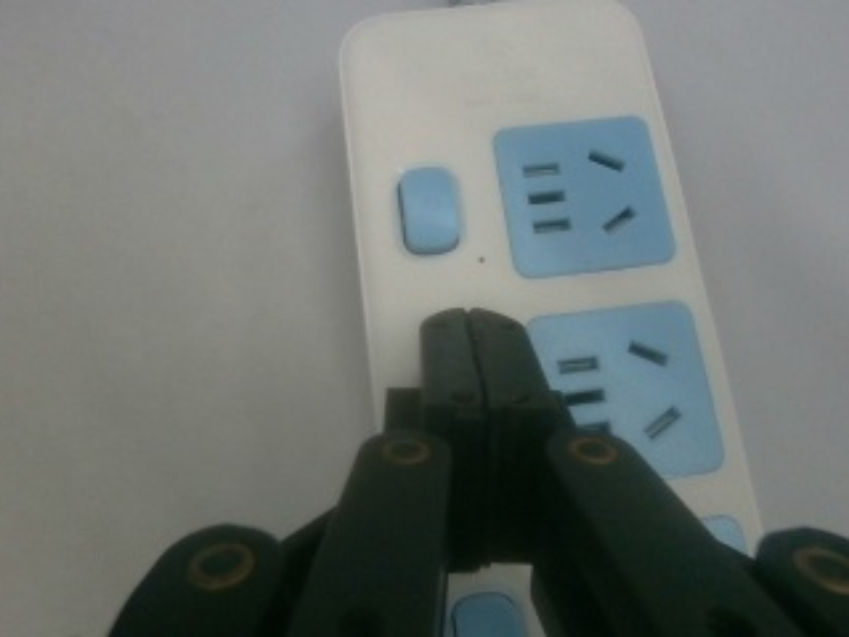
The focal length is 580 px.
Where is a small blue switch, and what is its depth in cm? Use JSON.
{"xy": [425, 208], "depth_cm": 12.0}
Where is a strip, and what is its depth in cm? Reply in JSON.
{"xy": [531, 200], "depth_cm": 12.2}
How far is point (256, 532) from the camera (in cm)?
6.1
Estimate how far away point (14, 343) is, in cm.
14.4
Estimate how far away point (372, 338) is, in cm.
11.8
